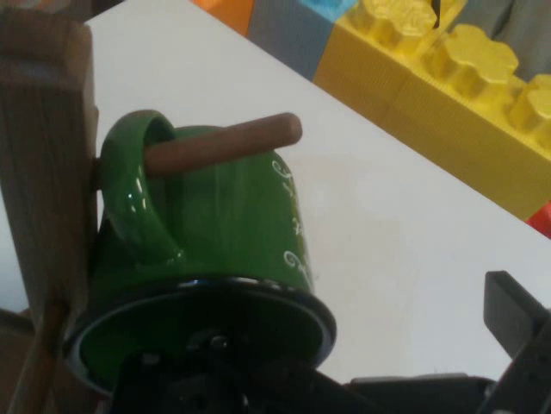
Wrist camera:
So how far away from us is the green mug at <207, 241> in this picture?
Around 6.2 inches.

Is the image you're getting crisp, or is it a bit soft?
It is a bit soft and grainy, though the main objects are still easy to make out.

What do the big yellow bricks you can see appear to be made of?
Plastic

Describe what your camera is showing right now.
A green mug hangs by its handle on a wooden peg attached to a post, above a white surface with large colourful toy bricks at the upper right and dark gripper parts at the bottom.

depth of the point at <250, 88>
Estimated at 22.9 inches.

